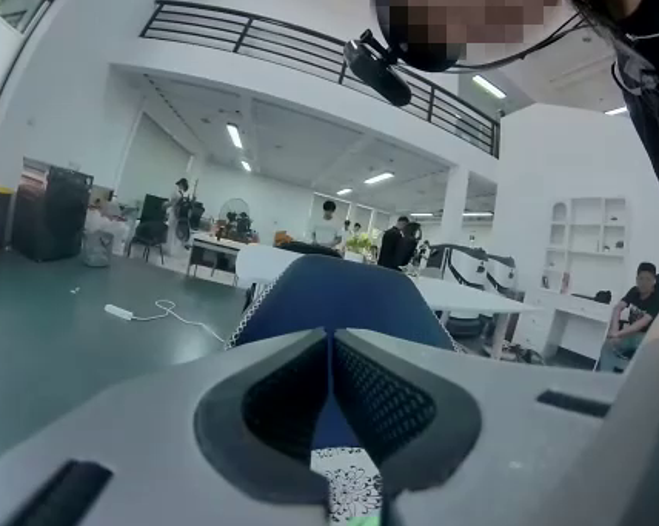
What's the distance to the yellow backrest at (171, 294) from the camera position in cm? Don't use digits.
not in frame
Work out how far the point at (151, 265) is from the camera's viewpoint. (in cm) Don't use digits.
two hundred fifty-three centimetres
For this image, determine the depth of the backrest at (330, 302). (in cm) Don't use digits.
forty-one centimetres
